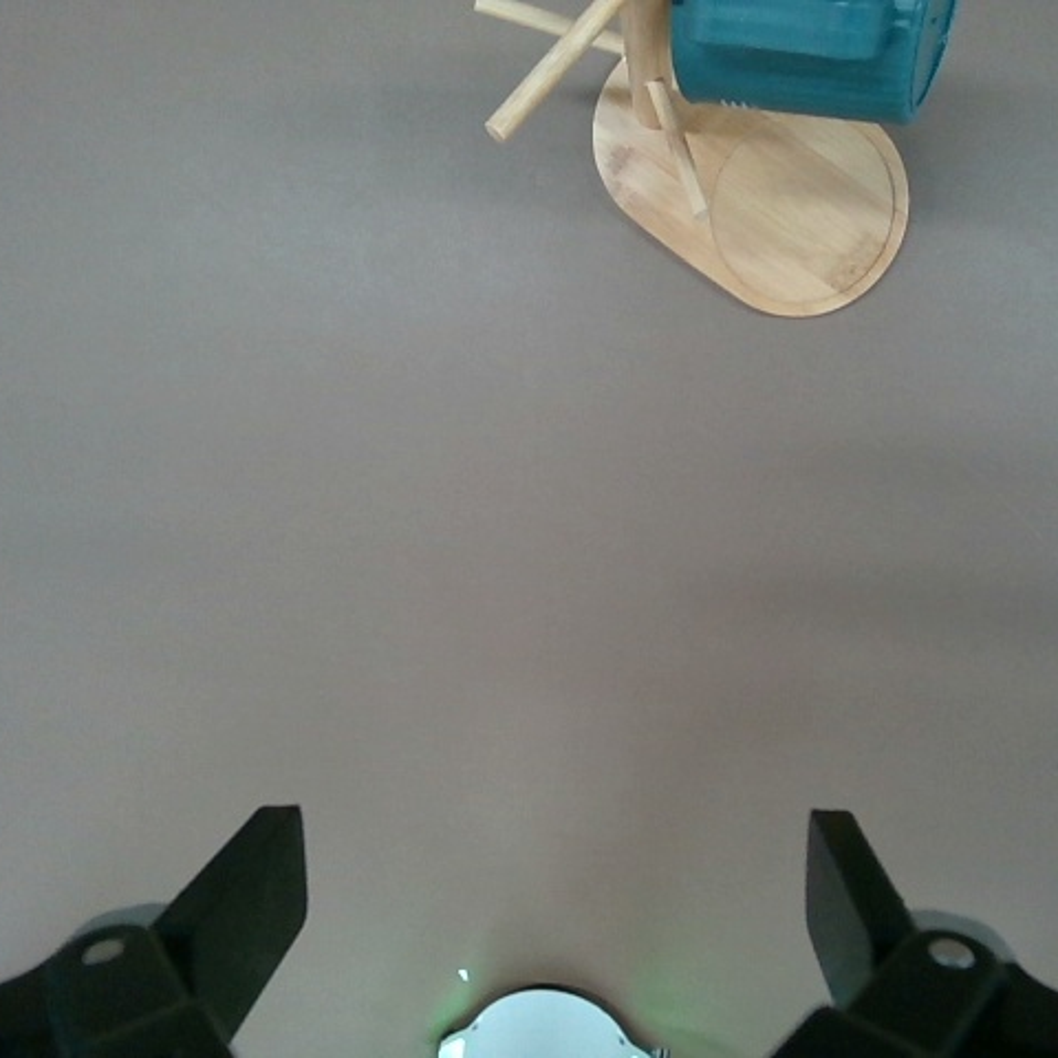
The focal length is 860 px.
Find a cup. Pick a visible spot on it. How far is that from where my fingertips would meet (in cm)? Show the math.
Where the fingertips would meet: at (555, 861), depth ≈ 16.4 cm
Cup: at (814, 56), depth ≈ 31.4 cm
Ahead = object depth − fingertip depth = 31.4 − 16.4 = 15.0 cm
Right of the fingertips ≈ 8.6 cm
Down from the fingertips ≈ -24.1 cm
Total distance = √(ahead² + right² + down²) = √(15.0² + 8.6² + (-24.1)²) = 29.7 cm
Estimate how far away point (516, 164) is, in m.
0.571
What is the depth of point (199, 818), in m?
0.706
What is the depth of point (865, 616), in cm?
63.2
